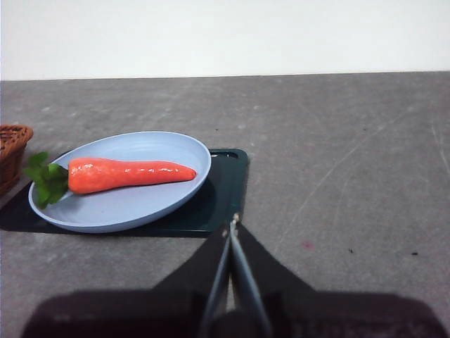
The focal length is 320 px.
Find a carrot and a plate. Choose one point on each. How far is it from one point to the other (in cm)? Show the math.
Carrot: pixel (91, 174), depth: about 33.8 cm
Plate: pixel (125, 208), depth: about 33.4 cm
Difference across the image: about 5.1 cm
Depth difference = 33.8 - 33.4 = 0.4 cm
Straight-line distance = sqrt(difference across the image^2 + depth difference^2) = sqrt(5.1^2 + 0.4^2) = 5.1 cm
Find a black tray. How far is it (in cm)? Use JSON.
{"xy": [219, 198], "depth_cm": 34.3}
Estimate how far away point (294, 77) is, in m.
0.685
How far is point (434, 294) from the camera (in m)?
0.237
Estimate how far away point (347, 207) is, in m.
0.325
